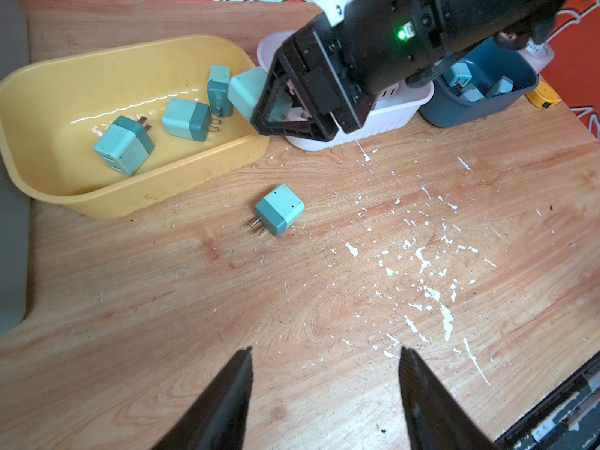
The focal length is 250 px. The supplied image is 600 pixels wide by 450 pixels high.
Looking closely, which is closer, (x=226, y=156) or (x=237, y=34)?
(x=226, y=156)

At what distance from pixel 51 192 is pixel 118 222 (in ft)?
0.186

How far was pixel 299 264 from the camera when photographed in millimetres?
298

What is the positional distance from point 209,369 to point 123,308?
99 millimetres

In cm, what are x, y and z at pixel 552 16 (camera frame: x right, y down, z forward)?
(12.3, -9.5, 10.9)

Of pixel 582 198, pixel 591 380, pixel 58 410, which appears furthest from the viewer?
pixel 582 198

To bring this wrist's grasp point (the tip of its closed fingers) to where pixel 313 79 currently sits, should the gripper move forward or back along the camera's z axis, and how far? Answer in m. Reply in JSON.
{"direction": "forward", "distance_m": 0.060}

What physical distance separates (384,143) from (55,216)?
1.362 ft

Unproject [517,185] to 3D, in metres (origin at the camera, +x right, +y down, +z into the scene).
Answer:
(0.370, -0.063, 0.394)

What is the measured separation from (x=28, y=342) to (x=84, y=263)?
0.226 feet

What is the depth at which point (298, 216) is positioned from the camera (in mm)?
300

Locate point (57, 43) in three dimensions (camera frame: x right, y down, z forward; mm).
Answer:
(-329, -233, 371)

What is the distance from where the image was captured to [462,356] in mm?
279

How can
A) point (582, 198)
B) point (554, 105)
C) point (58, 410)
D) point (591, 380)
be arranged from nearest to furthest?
point (58, 410) < point (591, 380) < point (582, 198) < point (554, 105)

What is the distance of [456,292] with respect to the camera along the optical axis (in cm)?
30.8

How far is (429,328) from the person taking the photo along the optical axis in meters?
0.287

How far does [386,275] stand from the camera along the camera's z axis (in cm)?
30.6

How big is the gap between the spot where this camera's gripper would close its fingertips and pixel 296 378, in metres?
0.184

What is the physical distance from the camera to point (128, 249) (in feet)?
0.924

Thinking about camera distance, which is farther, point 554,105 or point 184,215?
point 554,105

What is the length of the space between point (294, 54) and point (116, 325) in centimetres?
26.9

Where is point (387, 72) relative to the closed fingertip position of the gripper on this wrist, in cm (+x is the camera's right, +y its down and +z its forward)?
(4.7, -13.9, 5.8)

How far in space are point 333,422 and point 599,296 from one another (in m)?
0.423

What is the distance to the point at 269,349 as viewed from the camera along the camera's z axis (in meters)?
0.261

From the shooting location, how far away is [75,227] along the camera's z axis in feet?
0.929

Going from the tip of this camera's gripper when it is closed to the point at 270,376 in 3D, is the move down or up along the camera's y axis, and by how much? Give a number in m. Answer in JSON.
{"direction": "down", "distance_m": 0.090}
